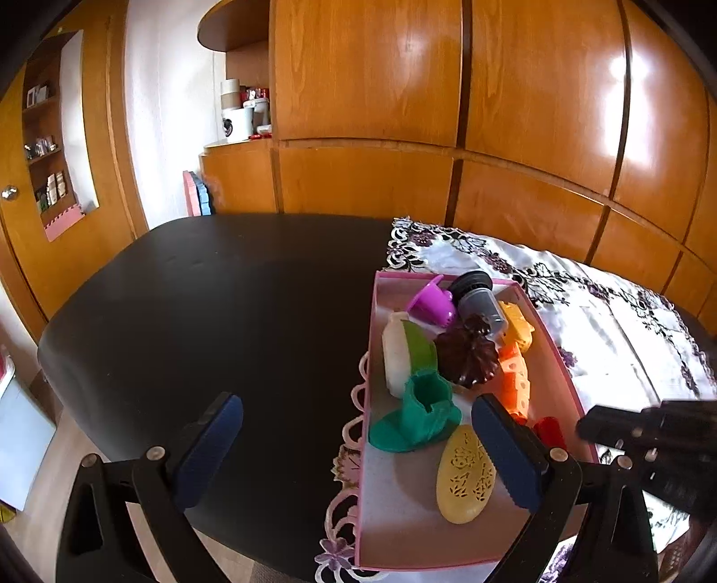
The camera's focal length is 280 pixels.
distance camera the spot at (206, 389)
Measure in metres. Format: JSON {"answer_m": 0.234}
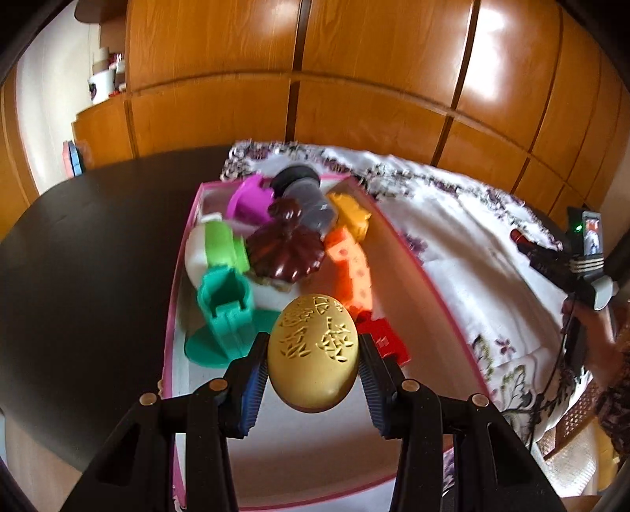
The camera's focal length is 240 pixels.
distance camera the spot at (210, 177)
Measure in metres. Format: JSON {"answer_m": 0.321}
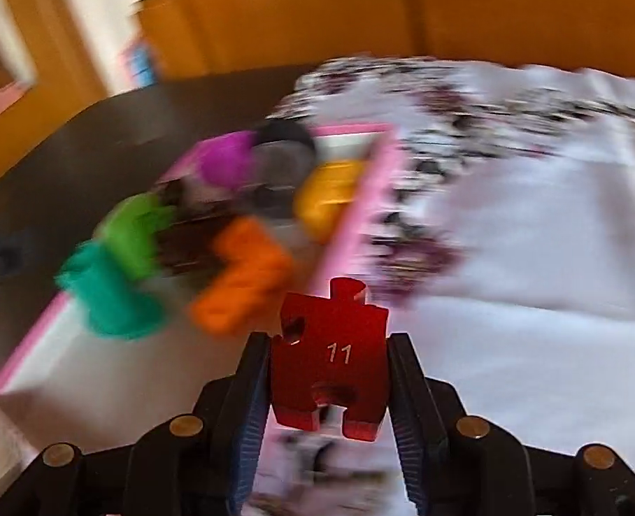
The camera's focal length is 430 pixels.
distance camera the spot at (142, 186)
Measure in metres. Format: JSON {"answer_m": 0.432}
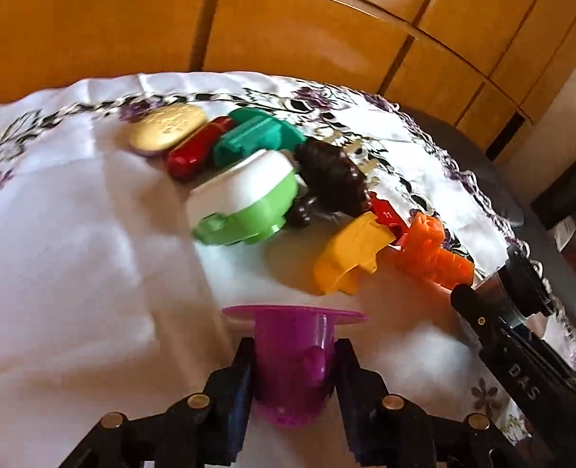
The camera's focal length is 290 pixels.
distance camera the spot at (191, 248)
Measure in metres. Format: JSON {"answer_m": 0.152}
